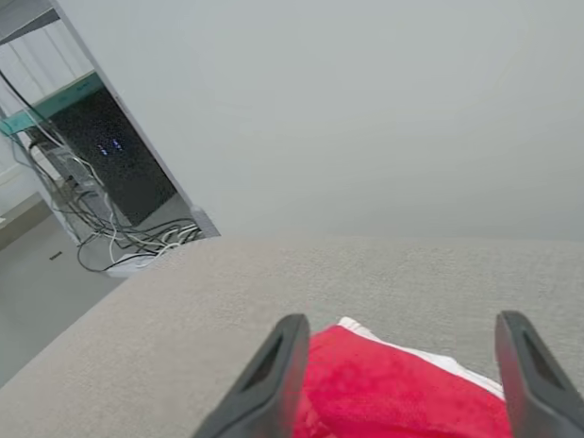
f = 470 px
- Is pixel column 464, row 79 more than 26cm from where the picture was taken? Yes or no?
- Yes
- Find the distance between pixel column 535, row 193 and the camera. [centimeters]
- 61.9cm
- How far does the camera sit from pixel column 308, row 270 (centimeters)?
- 46.3cm
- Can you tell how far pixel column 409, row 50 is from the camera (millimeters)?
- 624mm
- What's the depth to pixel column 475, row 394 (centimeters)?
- 19.2cm
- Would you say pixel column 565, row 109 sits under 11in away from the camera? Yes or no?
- No
